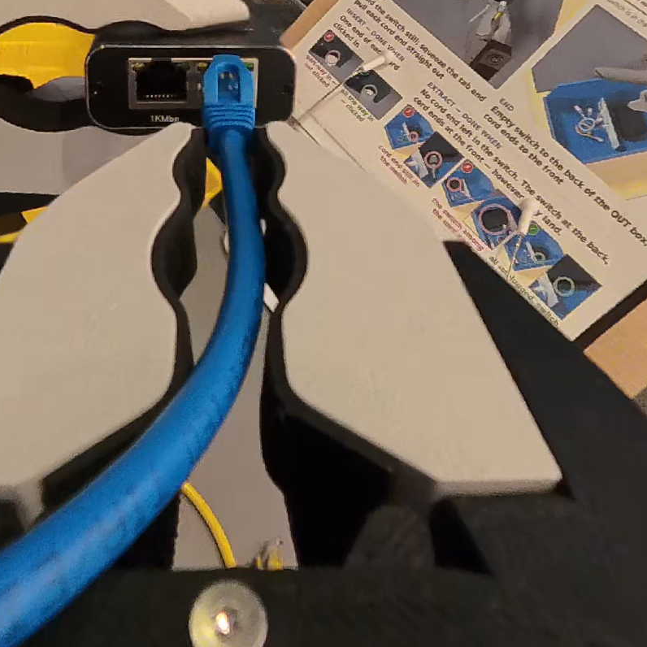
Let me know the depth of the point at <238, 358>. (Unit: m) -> Somewhere near 0.089 m.
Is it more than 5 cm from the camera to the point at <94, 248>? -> yes
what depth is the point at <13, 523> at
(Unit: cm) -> That's 6.5 cm.
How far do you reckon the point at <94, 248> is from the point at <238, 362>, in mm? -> It's about 26 mm.
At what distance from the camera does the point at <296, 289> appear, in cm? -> Estimated at 8.9 cm.
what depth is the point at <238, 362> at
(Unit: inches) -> Looks like 3.5 in.
